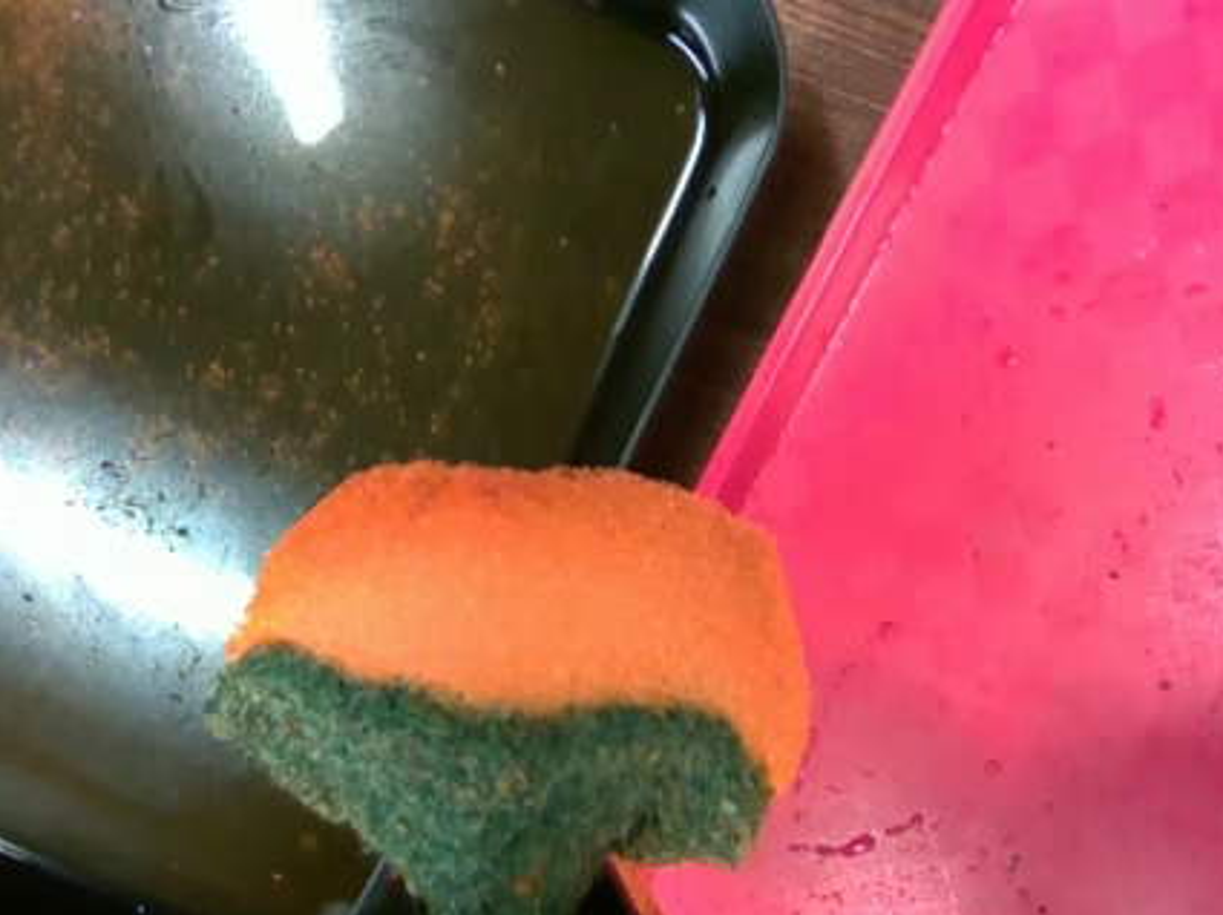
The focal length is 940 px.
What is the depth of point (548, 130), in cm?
18.7
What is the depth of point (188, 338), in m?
0.211
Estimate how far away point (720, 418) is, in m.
0.203
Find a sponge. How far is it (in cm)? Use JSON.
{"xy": [516, 680], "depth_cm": 6.8}
